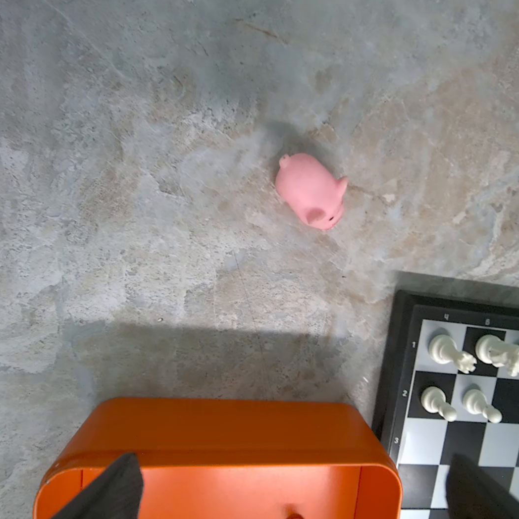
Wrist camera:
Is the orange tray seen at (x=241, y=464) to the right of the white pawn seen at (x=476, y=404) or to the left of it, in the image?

left

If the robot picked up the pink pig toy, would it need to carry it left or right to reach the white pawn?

right

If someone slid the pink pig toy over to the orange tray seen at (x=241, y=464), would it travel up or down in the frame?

down

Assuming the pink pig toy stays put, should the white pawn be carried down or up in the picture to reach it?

up

